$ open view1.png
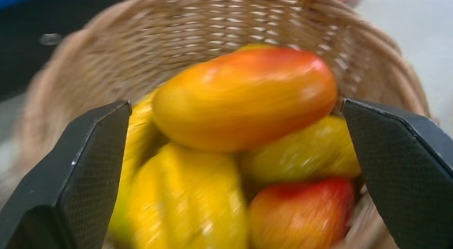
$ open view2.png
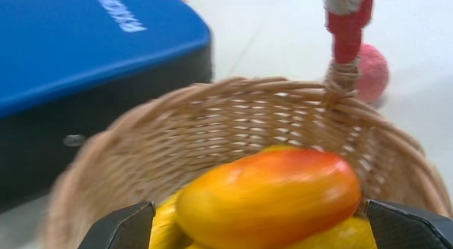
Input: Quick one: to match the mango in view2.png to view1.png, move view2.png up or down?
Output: up
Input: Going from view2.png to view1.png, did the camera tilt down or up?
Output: down
